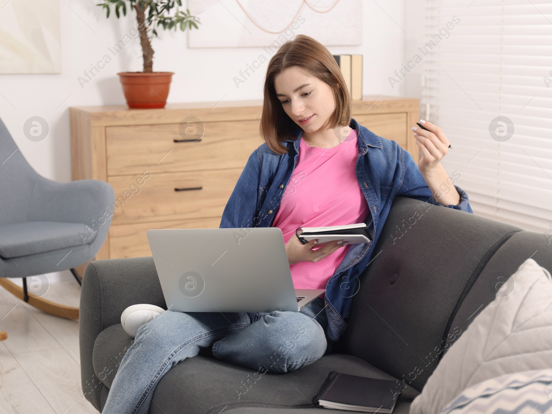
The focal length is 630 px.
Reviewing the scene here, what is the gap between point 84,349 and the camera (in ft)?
6.10

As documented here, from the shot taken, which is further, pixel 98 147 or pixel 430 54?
pixel 430 54

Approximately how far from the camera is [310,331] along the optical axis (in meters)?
1.53

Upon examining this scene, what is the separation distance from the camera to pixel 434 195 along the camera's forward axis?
174 cm

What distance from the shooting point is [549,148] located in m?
2.98

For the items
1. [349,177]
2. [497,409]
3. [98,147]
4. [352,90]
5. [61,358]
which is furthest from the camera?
[352,90]

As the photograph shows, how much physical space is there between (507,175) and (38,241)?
2302 mm

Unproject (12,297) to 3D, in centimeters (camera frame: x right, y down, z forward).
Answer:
(-139, 48, 330)

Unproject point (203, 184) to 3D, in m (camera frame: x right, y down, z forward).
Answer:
(-0.39, -0.12, 3.35)

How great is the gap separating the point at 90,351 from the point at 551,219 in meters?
2.20

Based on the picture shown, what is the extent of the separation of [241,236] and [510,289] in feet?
1.92

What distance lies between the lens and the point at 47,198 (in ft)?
10.2

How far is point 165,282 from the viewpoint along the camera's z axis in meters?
1.60

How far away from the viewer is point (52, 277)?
3.55 metres

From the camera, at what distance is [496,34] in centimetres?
331

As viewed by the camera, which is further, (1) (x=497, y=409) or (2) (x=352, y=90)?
(2) (x=352, y=90)

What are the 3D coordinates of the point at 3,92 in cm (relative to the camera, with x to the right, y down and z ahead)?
(-144, -61, 331)

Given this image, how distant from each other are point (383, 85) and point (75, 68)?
194cm

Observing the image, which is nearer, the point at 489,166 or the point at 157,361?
the point at 157,361

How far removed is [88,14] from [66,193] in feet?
3.41

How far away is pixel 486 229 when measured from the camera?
1.49 metres

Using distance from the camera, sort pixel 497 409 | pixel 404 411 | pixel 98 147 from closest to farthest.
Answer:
pixel 497 409
pixel 404 411
pixel 98 147

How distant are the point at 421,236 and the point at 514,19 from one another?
2.04 metres
